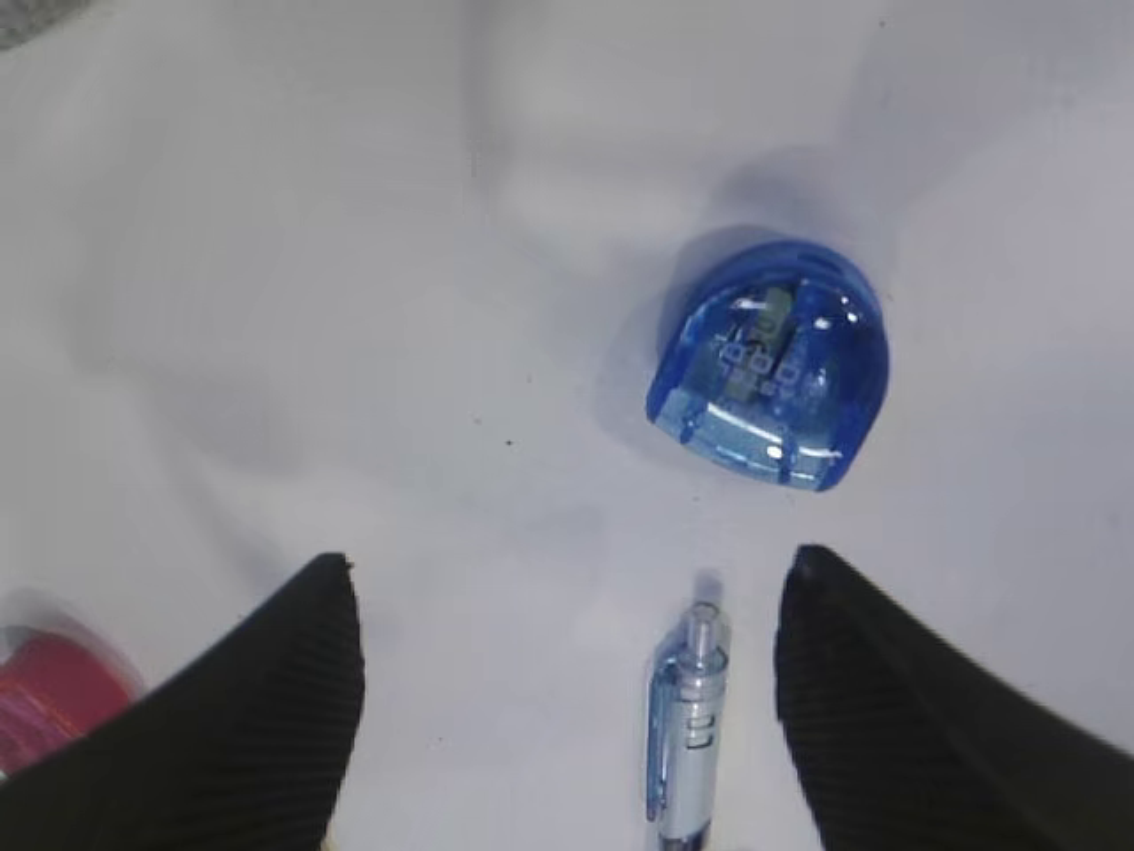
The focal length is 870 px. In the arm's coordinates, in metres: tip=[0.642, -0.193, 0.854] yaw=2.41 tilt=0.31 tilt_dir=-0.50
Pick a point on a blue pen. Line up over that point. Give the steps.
Blue pen: at (683, 741)
Where the gripper would land: (641, 390)
Offset right in the picture: about 0.016 m
Offset up in the picture: about -0.074 m
Picture right, in the arm's axes = (cos(yaw), sin(yaw)) = (cos(2.41), sin(2.41)) = (-0.744, 0.668)
Picture up, in the arm's axes = (-sin(yaw), cos(yaw)) = (-0.668, -0.744)
Move = offset right * picture right + offset up * picture up = 0.016 * (-0.744, 0.668) + (-0.074) * (-0.668, -0.744) = (0.038, 0.066) m
Target = tip + move = (0.642, -0.193) + (0.038, 0.066) = (0.680, -0.127) m
Distance to move = sqrt(0.038^2 + 0.066^2) = 0.076 m
Lined up before the move (within 0.02 m)? 0.076 >= 0.02, so no
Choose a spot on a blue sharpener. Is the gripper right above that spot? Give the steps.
Blue sharpener: at (771, 382)
Where the gripper would land: (641, 390)
Offset right in the picture: about 0.024 m
Offset up in the picture: about 0.014 m
Picture right, in the arm's axes = (cos(yaw), sin(yaw)) = (cos(2.41), sin(2.41)) = (-0.744, 0.668)
Picture up, in the arm's axes = (-sin(yaw), cos(yaw)) = (-0.668, -0.744)
Move = offset right * picture right + offset up * picture up = 0.024 * (-0.744, 0.668) + 0.014 * (-0.668, -0.744) = (-0.027, 0.006) m
Target = tip + move = (0.642, -0.193) + (-0.027, 0.006) = (0.615, -0.187) m
Distance to move = sqrt((-0.027)^2 + 0.006^2) = 0.028 m
Lined up (within 0.02 m)? 0.028 >= 0.02, so no
